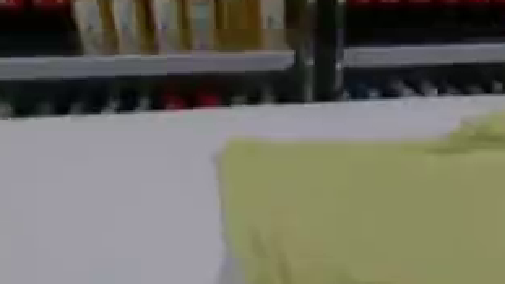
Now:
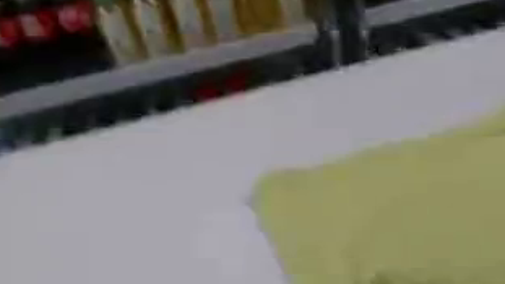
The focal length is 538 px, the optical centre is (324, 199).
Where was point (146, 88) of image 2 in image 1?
[111, 82]
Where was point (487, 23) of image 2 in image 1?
[462, 88]
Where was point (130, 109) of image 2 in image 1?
[91, 102]
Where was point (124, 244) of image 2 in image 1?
[33, 245]
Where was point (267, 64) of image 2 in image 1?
[238, 81]
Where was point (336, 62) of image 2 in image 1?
[308, 96]
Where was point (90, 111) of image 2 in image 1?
[46, 96]
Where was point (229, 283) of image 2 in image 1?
out of view
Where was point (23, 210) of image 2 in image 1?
out of view
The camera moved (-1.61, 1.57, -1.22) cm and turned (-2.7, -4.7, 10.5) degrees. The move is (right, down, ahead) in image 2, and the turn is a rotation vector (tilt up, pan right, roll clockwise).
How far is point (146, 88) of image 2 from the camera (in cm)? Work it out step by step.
Same point in image 1: (111, 82)
Lens distortion: small
With the camera's turn undone = (111, 82) rotated by (2.7, 4.7, -10.5) degrees = (139, 95)
Disparity in x = 139 - 146 = -7 px, too small to triangulate
Depth by eye ≈ 132.5 cm
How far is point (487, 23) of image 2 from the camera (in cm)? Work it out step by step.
Same point in image 1: (462, 88)
Lens distortion: small
With the camera's turn undone = (462, 88) rotated by (2.7, 4.7, -10.5) degrees = (486, 30)
Disparity in y = 30 - 23 = 7 px, too small to triangulate
Depth by eye ≈ 141.8 cm
